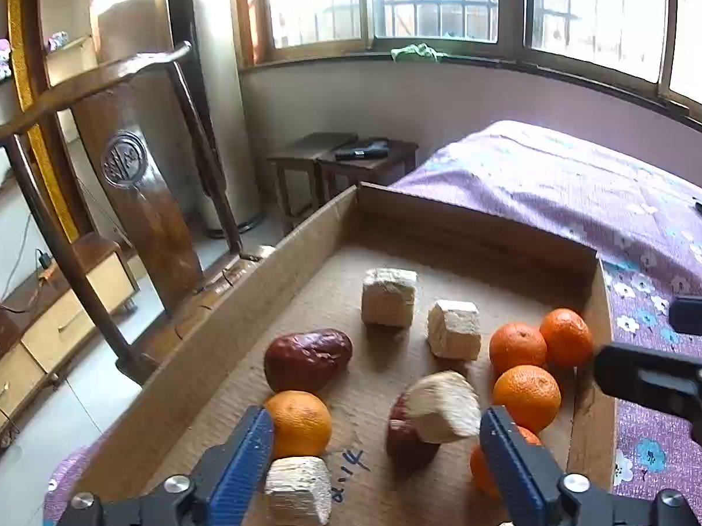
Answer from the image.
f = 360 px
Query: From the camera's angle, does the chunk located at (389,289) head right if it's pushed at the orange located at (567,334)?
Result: yes
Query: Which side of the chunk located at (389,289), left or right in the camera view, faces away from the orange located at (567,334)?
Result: left
